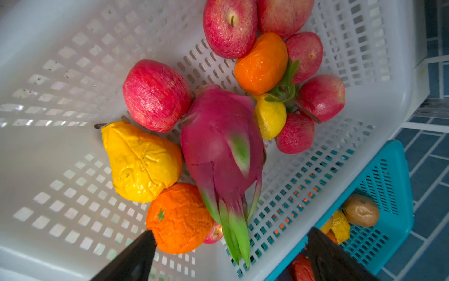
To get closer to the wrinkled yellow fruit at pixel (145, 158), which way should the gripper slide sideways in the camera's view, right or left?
Left
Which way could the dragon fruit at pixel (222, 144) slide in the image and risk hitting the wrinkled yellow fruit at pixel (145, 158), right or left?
Left
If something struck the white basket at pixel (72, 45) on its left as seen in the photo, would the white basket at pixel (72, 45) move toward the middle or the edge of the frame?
The middle
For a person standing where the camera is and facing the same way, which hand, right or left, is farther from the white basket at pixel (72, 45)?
Right
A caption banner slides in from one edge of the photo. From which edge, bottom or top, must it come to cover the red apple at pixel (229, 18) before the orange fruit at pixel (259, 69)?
Top
